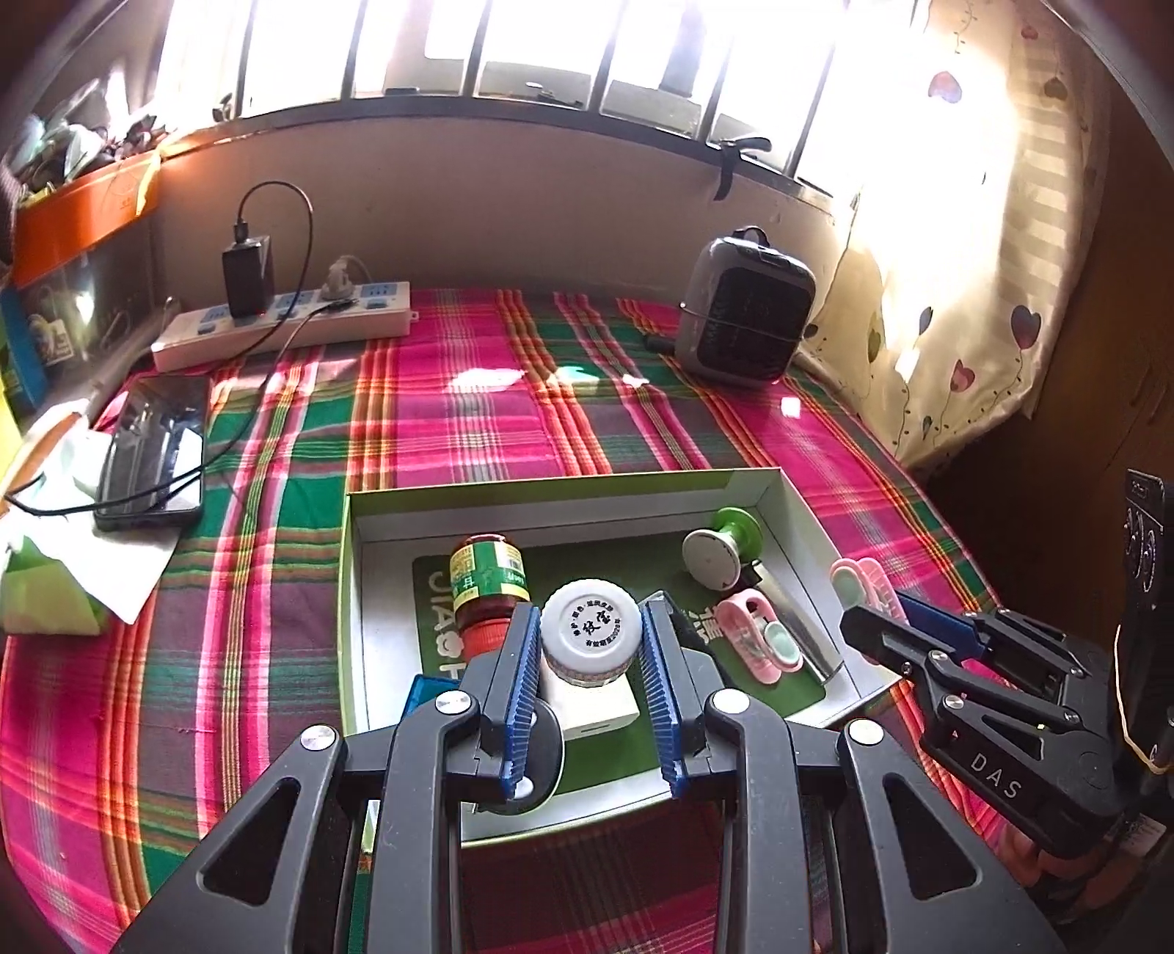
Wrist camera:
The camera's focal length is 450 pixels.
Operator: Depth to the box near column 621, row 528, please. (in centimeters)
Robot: approximately 24.1 cm
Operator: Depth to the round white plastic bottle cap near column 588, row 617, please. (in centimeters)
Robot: approximately 11.4 cm
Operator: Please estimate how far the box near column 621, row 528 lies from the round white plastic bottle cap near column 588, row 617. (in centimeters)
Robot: approximately 13.0 cm
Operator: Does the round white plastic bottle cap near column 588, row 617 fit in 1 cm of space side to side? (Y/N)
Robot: N
